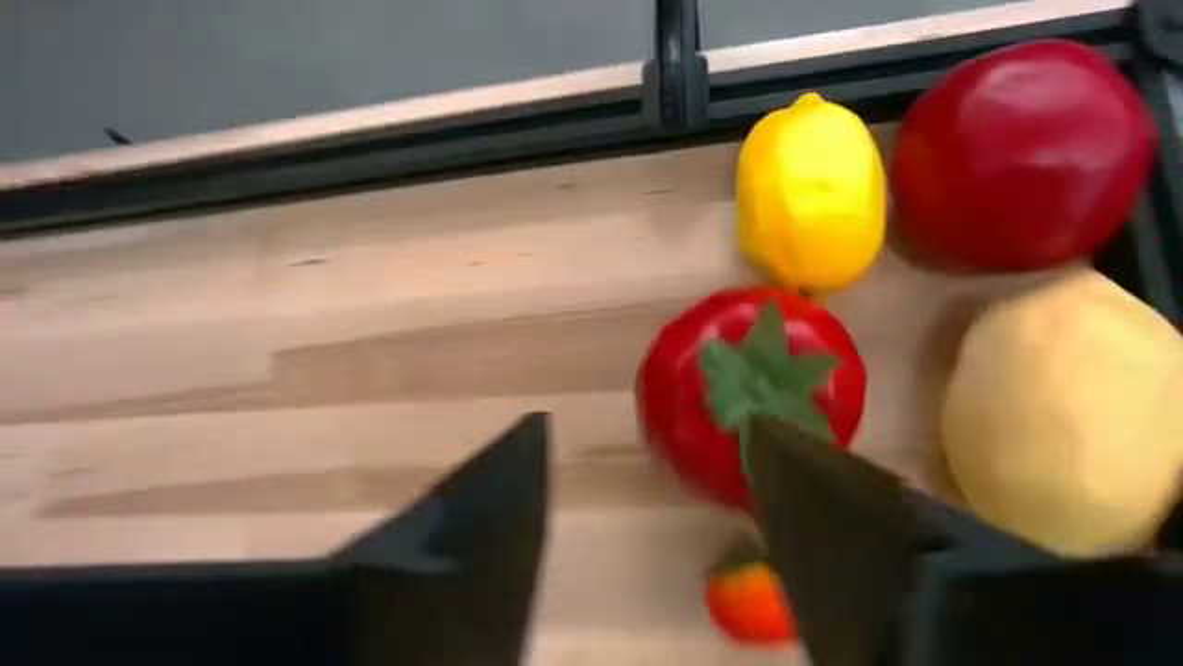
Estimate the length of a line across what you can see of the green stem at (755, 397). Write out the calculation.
True size: about 3.4 cm
Edge pixels: (716, 421), (825, 355)
Size in pixels = sqrt((825 - 716)^2 + (421 - 355)^2) = 127 px
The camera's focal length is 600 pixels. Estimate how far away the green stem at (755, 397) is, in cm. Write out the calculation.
Distance = focal length * true size / size in pixels = 600 * 3.4 / 127 = 16.1 cm
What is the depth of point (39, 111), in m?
0.34
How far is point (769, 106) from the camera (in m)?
0.22
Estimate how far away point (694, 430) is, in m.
0.17
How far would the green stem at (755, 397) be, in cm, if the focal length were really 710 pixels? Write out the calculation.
Distance = focal length * true size / size in pixels = 710 * 3.4 / 127 = 19.0 cm
